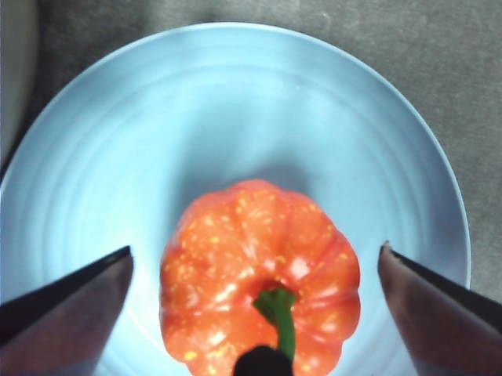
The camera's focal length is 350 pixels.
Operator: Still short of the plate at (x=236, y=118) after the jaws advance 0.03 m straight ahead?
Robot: yes
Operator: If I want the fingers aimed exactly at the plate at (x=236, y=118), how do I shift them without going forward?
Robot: 0.010 m to the left / 0.041 m up
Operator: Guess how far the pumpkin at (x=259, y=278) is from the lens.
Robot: 0.115 m
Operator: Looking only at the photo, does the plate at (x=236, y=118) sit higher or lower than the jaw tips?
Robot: higher
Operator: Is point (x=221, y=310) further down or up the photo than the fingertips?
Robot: down
